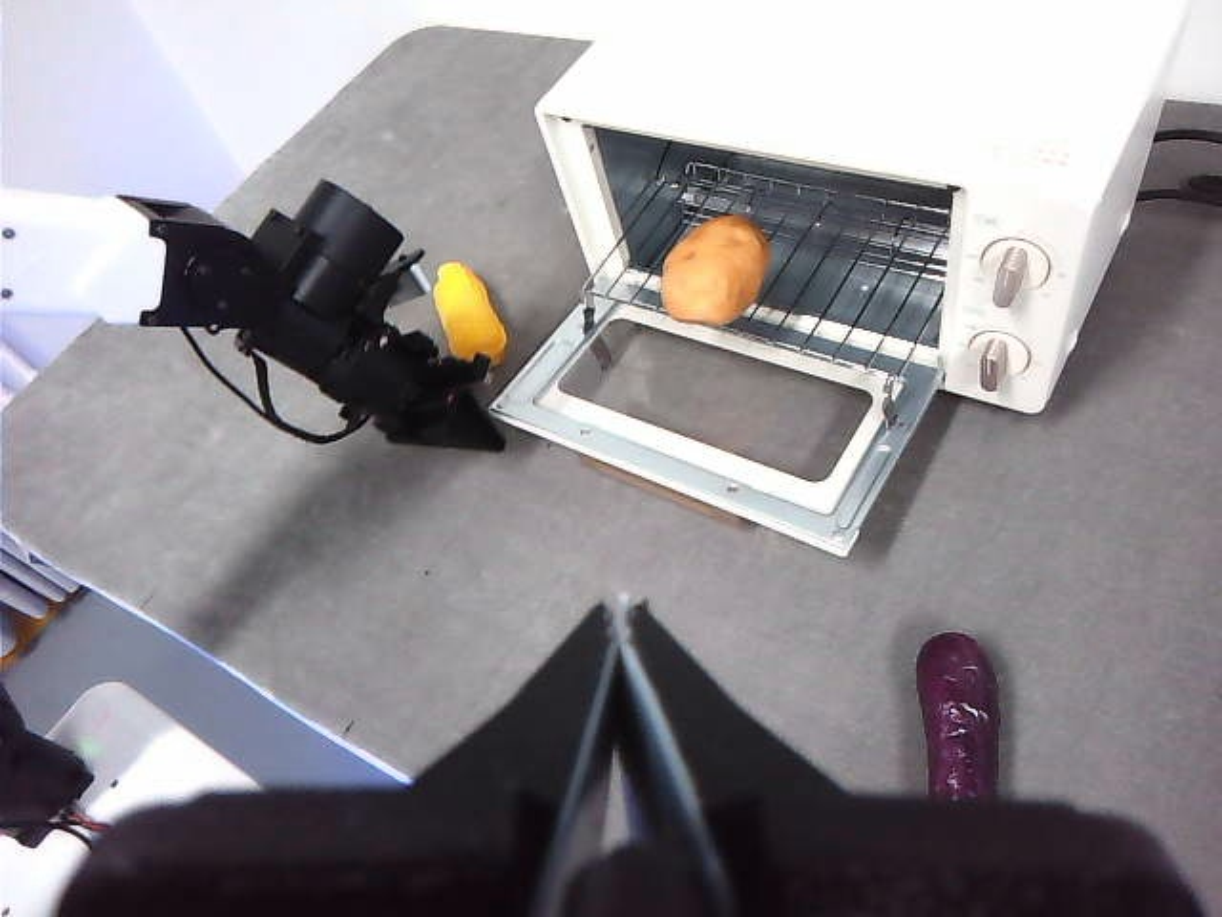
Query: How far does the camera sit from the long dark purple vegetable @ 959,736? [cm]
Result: About 45.6cm from the camera.
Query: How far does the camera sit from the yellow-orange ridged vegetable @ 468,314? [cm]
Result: About 73.2cm from the camera.
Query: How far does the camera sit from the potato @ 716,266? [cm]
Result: About 58.5cm from the camera.
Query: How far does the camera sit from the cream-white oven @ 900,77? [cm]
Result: About 53.1cm from the camera.
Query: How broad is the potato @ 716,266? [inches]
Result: Somewhere near 2.9in.
